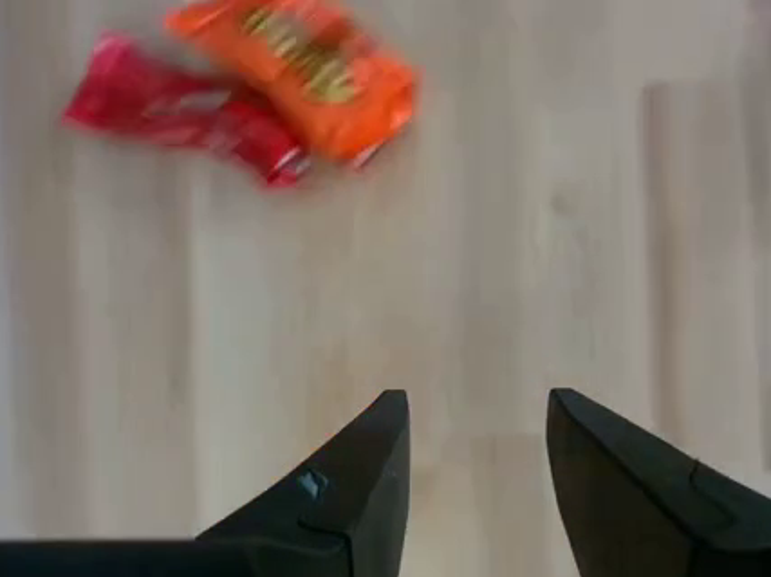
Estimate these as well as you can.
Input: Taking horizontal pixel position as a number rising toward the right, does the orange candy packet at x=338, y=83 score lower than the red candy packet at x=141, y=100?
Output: no
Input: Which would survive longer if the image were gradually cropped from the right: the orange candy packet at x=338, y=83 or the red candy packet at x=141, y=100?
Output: the red candy packet
